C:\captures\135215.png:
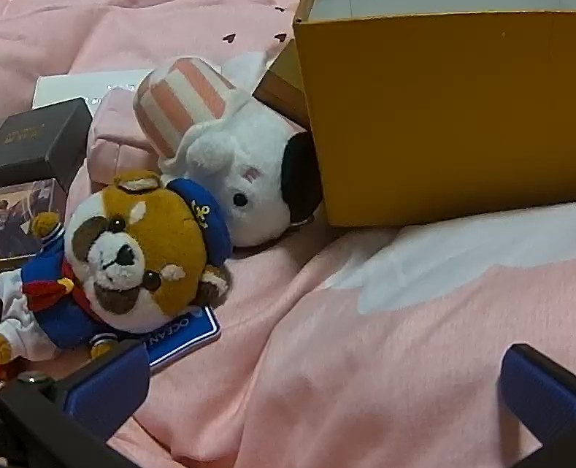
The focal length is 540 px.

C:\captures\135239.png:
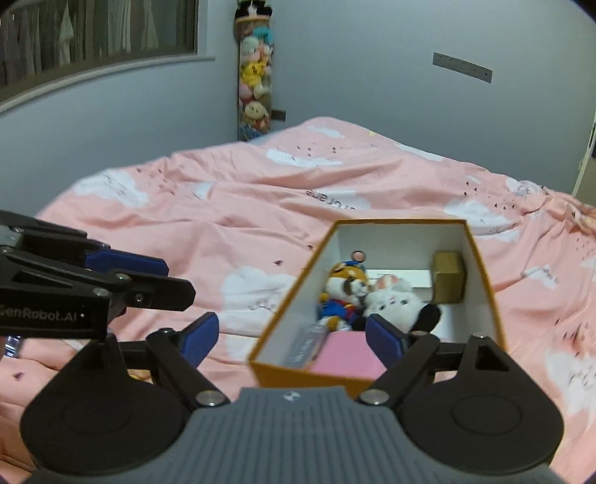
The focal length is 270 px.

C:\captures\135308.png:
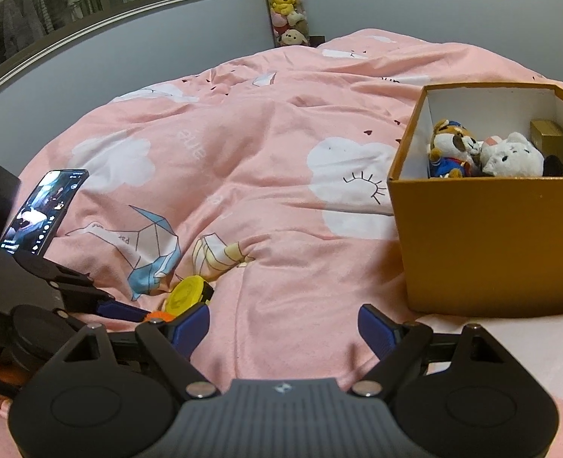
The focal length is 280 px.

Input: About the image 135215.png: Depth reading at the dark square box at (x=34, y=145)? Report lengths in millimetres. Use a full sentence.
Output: The camera sees the dark square box at (x=34, y=145) at a depth of 343 mm.
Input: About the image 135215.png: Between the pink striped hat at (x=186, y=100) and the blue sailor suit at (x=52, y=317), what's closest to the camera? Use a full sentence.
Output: In the comparison between the pink striped hat at (x=186, y=100) and the blue sailor suit at (x=52, y=317), the closer to the camera is the blue sailor suit.
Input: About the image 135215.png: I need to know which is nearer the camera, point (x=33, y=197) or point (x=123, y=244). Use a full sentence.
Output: Of the two, point (x=33, y=197) and point (x=123, y=244), the one nearest the camera is point (x=123, y=244).
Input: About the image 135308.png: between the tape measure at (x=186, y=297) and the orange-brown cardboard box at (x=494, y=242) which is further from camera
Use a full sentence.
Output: Of the tape measure at (x=186, y=297) and the orange-brown cardboard box at (x=494, y=242), the more distant from the viewpoint is the tape measure.
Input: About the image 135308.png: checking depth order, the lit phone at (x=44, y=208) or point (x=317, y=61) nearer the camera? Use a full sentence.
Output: Measured from the camera, the closer of the lit phone at (x=44, y=208) and point (x=317, y=61) is the lit phone at (x=44, y=208).
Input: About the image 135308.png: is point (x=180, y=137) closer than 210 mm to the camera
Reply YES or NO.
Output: NO
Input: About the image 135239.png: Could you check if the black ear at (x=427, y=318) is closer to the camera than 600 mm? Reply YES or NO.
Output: YES
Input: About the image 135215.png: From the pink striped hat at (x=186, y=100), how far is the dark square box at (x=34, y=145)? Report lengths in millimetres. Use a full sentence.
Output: From the pink striped hat at (x=186, y=100) to the dark square box at (x=34, y=145) it is 134 mm.
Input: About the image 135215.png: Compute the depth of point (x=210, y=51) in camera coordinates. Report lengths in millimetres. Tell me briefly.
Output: Point (x=210, y=51) appears at a camera distance of 459 mm.
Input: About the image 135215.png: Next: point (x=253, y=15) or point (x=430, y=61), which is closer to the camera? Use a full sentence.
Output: Weighing point (x=253, y=15) against point (x=430, y=61) for camera distance, the nearer is point (x=430, y=61).
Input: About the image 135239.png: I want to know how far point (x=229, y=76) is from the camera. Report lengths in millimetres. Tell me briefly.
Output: Along the camera's viewing axis, point (x=229, y=76) is 1808 mm out.
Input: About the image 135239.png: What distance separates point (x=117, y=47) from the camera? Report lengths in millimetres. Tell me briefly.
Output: The camera sees point (x=117, y=47) at a depth of 994 mm.
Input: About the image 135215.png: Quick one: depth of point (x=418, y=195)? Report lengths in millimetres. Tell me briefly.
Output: The depth of point (x=418, y=195) is 281 mm.
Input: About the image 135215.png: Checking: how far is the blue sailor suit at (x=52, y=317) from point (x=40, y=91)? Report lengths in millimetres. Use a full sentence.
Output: The blue sailor suit at (x=52, y=317) and point (x=40, y=91) sit about 252 mm from each other.
